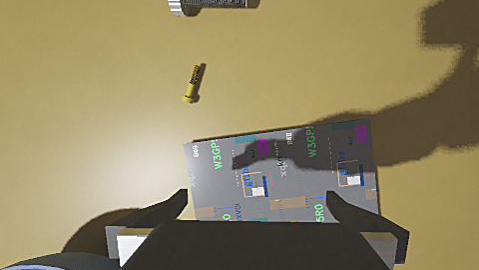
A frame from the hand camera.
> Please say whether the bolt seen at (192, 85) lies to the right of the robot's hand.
No
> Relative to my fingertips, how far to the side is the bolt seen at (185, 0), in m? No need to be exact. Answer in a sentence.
The arm's lateral step to align the jaws with the bolt seen at (185, 0) is 0.06 meters to the left.
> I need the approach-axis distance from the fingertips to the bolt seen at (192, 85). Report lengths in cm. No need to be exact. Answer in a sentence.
To be level with the bolt seen at (192, 85), the gripper must still advance 5 centimeters.
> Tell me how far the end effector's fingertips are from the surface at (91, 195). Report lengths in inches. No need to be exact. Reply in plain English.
Straight-line range from the fingertips to the surface at (91, 195): 8 inches.
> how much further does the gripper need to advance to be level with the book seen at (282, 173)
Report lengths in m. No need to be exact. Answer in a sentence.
The fingertips would draw level with the book seen at (282, 173) after a forward move of 0.04 meters.
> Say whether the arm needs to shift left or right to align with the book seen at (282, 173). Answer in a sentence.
For alignment with the book seen at (282, 173), the direction of travel is right.
